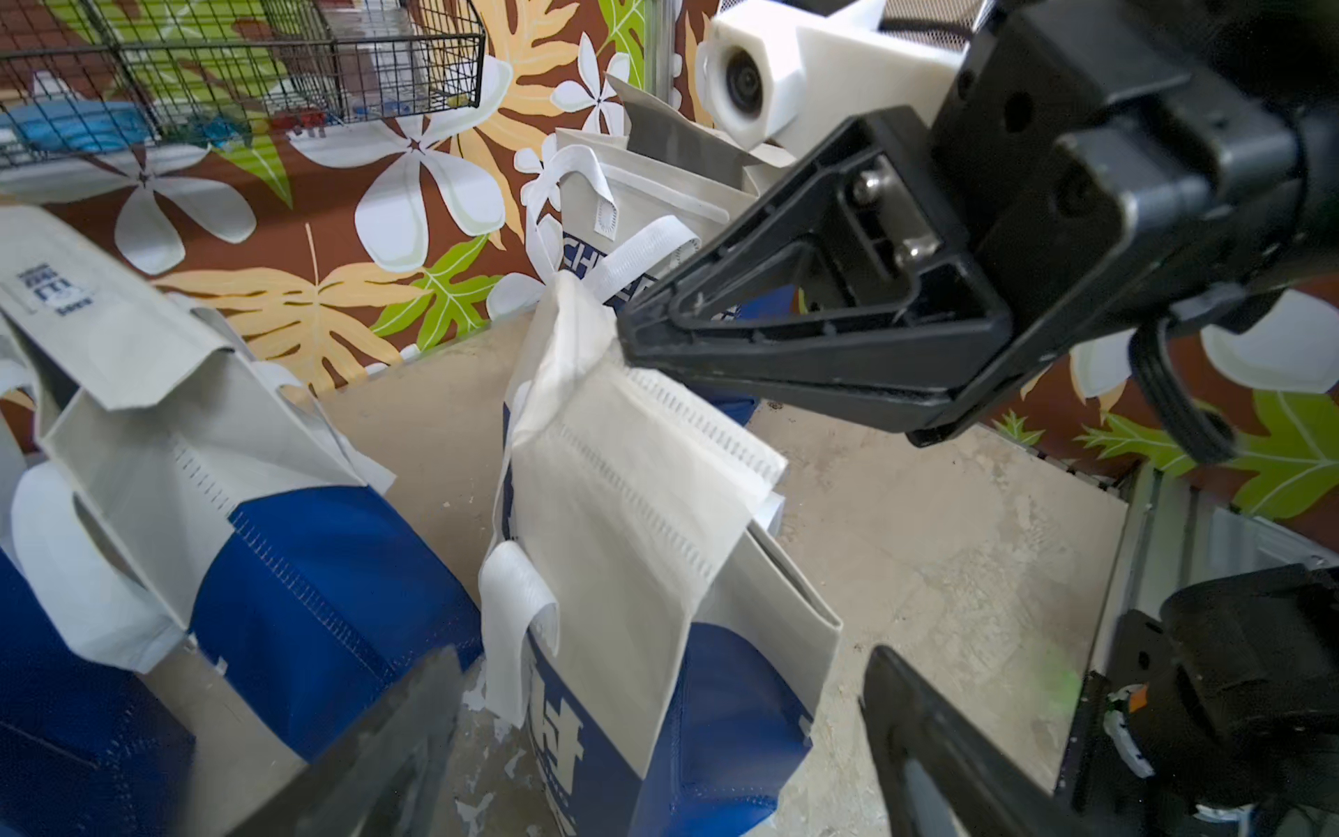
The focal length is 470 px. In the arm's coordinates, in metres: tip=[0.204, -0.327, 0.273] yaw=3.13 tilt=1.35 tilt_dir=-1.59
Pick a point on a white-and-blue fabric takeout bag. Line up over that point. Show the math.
White-and-blue fabric takeout bag: pixel (639, 552)
Where the gripper would land: (662, 706)
Gap right in the image ≈ -0.006 m
Gap up in the image ≈ 0.021 m
Image right, in the arm's axes = (cos(yaw), sin(yaw)) = (cos(3.13), sin(3.13)) = (-1.000, 0.012)
Image up, in the arm's axes = (-sin(yaw), cos(yaw)) = (-0.012, -1.000)
Move = gap right × image right + gap up × image up = -0.006 × (-1.000, 0.012) + 0.021 × (-0.012, -1.000) = (0.006, -0.021) m
Goal = tip + move = (0.204, -0.327) + (0.006, -0.021) = (0.210, -0.348) m
Distance to move = √(0.006² + (-0.021)²) = 0.022 m
Lined up already (within 0.02 m)? 0.022 ≥ 0.02, so no
